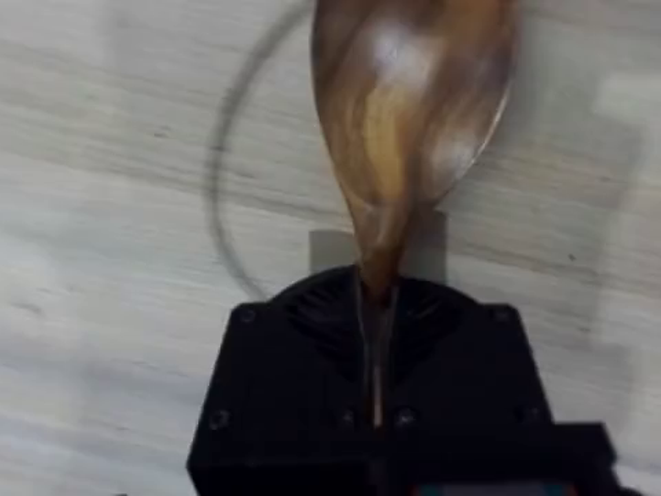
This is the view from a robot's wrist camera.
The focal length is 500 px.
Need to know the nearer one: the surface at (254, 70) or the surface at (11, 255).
The surface at (254, 70)
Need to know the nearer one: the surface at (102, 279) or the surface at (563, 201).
The surface at (563, 201)
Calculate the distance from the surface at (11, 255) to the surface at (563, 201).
9.3 inches
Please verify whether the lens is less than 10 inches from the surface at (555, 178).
Yep
